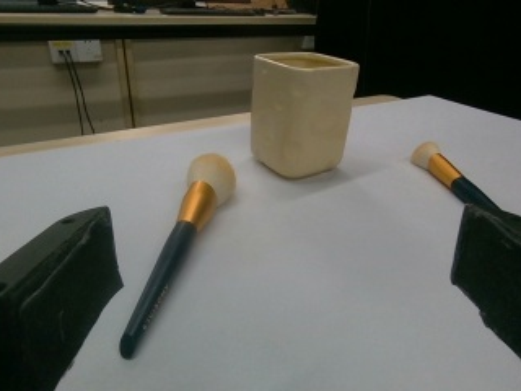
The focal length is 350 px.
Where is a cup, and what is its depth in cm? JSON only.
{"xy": [305, 82], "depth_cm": 30.2}
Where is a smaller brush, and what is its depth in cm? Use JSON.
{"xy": [427, 158], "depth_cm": 38.2}
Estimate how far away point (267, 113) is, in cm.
34.0
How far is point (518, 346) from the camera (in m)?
0.071
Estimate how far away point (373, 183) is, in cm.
36.1
